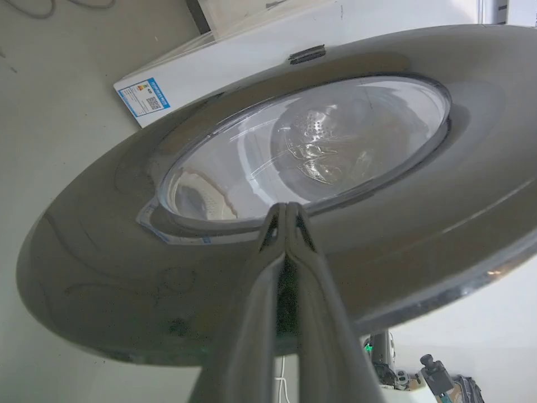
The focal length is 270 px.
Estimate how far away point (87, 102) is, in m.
0.551
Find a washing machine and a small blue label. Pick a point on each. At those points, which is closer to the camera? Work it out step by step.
Washing machine: pixel (271, 51), depth ≈ 48.3 cm
Small blue label: pixel (142, 97), depth ≈ 61.9 cm
Compare the depths: 48.3 < 61.9
Answer: washing machine
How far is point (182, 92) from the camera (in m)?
0.583
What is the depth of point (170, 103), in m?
0.608
